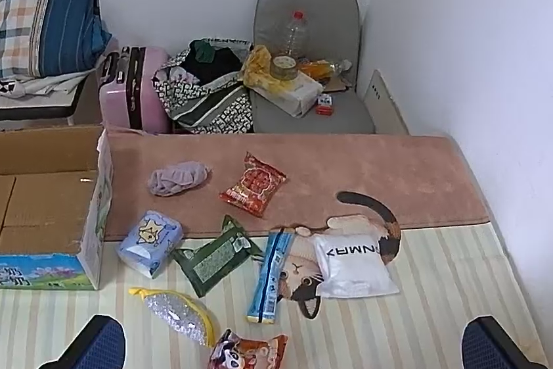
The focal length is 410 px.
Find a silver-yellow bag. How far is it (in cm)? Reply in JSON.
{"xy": [178, 312], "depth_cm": 53.5}
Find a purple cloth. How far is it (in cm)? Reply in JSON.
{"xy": [178, 176], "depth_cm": 67.3}
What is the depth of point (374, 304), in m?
0.630
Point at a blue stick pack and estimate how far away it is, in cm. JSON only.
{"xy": [272, 276], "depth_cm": 60.5}
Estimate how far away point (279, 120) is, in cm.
129.9
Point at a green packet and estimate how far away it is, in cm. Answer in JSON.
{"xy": [216, 256], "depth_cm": 59.7}
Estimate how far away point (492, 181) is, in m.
0.795
